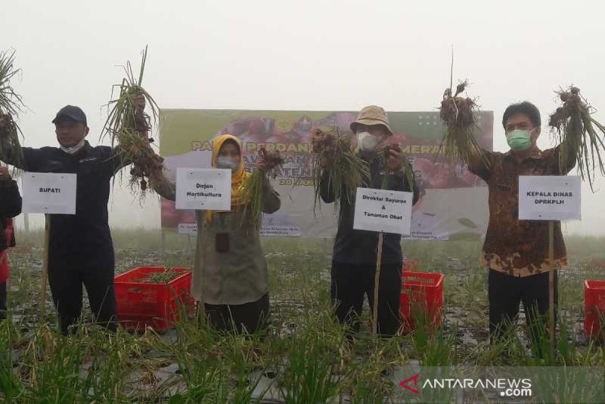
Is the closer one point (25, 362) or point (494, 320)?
point (25, 362)

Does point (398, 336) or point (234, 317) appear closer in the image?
point (398, 336)

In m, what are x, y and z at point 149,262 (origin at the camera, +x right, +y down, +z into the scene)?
(-2.30, 0.92, 7.66)

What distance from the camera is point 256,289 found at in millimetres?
3301

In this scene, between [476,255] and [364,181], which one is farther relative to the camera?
[476,255]

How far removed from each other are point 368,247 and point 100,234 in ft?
5.74

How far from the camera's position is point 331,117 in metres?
6.78

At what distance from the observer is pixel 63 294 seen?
3.33m

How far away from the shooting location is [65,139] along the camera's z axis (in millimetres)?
3311

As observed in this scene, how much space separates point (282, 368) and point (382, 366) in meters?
0.47

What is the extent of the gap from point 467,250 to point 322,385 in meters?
6.19

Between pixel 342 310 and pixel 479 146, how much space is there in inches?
52.2

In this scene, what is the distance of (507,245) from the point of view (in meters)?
2.98

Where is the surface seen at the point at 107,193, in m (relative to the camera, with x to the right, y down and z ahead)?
(-1.31, -0.06, 3.42)

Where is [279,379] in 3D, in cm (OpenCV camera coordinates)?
(-10, 76, 219)

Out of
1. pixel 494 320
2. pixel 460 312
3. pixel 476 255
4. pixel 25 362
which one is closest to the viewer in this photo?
pixel 25 362

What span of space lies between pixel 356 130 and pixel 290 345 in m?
1.55

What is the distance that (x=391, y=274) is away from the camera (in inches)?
127

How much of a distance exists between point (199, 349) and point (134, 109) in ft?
5.12

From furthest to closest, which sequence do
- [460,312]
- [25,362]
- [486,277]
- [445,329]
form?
1. [486,277]
2. [460,312]
3. [445,329]
4. [25,362]

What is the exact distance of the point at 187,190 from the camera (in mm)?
3129

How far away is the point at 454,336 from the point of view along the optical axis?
2379mm

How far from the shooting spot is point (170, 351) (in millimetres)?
2625
